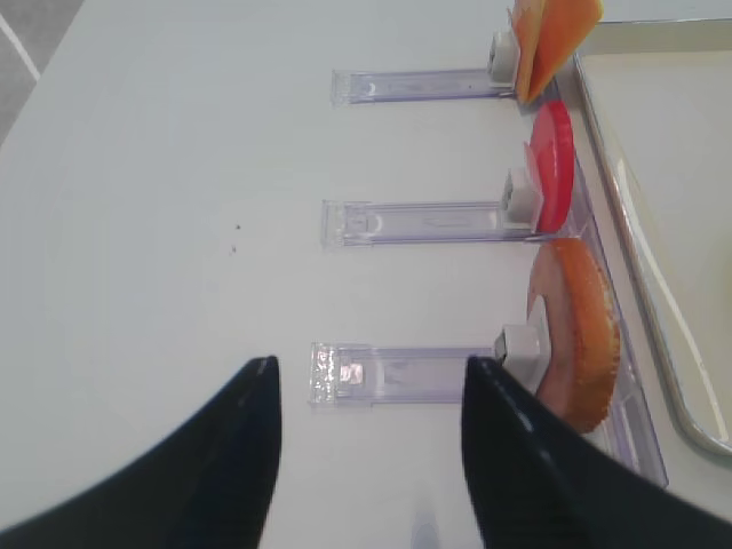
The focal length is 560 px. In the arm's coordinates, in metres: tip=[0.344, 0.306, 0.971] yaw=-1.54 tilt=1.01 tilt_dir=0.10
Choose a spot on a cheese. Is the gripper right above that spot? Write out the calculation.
Cheese: at (553, 34)
Spot straight below the gripper: (405, 539)
Gap right in the image ≈ 0.125 m
Gap up in the image ≈ 0.320 m
Image right, in the arm's axes = (cos(yaw), sin(yaw)) = (cos(-1.54), sin(-1.54)) = (0.031, -1.000)
Image up, in the arm's axes = (-sin(yaw), cos(yaw)) = (1.000, 0.031)
Move = gap right · image right + gap up · image up = 0.125 · (0.031, -1.000) + 0.320 · (1.000, 0.031) = (0.324, -0.115) m
Target = tip + move = (0.344, 0.306) + (0.324, -0.115) = (0.668, 0.191) m
Length of the move = √(0.324² + (-0.115)²) = 0.344 m
Lined up (within 0.02 m)? 0.344 ≥ 0.02, so no
